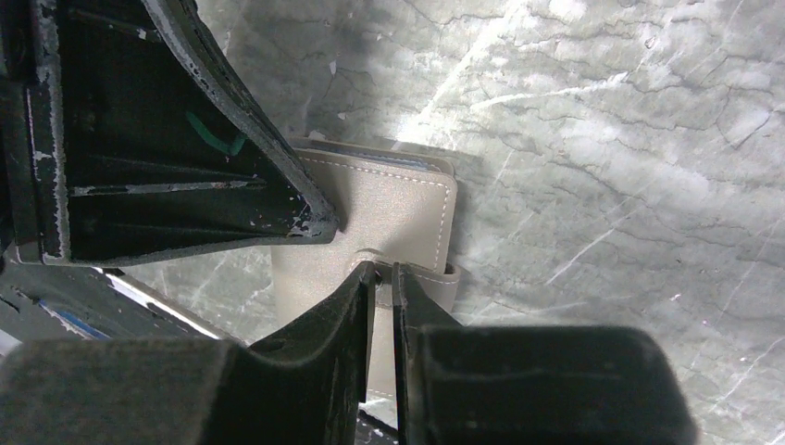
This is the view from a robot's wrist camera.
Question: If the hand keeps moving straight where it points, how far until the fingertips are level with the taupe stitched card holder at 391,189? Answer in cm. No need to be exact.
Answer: 2 centimeters

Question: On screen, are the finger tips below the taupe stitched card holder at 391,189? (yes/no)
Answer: yes

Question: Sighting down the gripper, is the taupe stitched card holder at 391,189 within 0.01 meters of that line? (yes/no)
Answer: no

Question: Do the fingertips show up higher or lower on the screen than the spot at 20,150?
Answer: lower

